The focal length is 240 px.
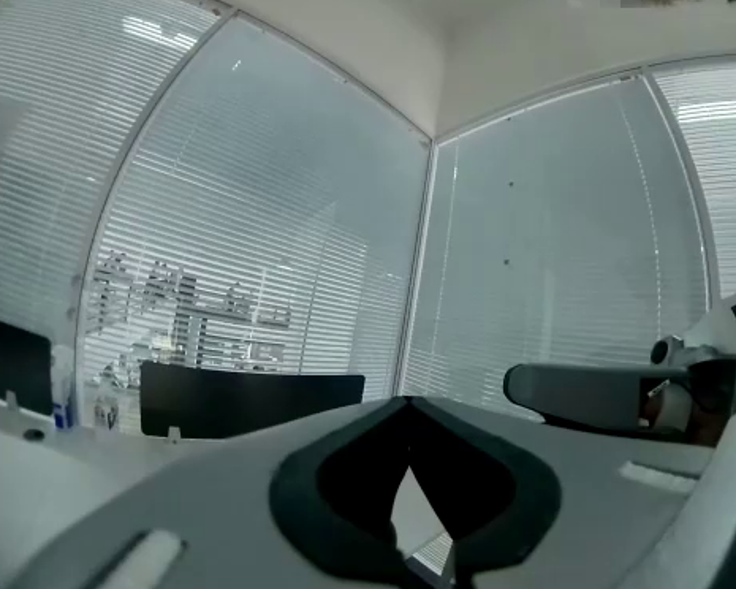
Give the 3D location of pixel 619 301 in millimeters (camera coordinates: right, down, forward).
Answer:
(732, 30, 474)

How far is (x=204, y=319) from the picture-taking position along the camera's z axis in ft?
2.209

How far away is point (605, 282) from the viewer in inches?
20.23

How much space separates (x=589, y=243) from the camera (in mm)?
564

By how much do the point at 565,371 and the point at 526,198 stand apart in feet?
3.087

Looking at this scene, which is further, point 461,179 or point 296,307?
point 461,179

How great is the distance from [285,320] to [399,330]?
54.1cm

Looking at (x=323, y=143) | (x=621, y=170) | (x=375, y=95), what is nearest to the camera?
(x=621, y=170)

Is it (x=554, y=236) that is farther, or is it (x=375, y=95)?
(x=375, y=95)

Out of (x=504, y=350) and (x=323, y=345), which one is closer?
(x=504, y=350)

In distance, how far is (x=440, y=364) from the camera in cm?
96.2

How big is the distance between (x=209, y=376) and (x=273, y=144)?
77.9cm

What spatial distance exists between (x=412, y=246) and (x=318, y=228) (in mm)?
496

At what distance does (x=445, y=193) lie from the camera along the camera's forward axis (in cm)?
110.1

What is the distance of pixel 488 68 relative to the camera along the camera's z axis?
37.83 inches

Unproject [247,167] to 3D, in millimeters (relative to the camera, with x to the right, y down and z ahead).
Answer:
(-410, -413, 711)

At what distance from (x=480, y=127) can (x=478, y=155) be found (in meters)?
0.195

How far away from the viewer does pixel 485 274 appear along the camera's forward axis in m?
0.867

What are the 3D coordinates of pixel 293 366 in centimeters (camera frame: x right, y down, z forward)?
(-26.8, 25.6, 84.1)

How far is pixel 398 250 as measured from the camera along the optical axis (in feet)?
3.648

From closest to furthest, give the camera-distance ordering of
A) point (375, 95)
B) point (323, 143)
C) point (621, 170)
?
point (621, 170), point (323, 143), point (375, 95)

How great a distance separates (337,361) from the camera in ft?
3.110

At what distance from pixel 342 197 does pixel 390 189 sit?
10.70 inches
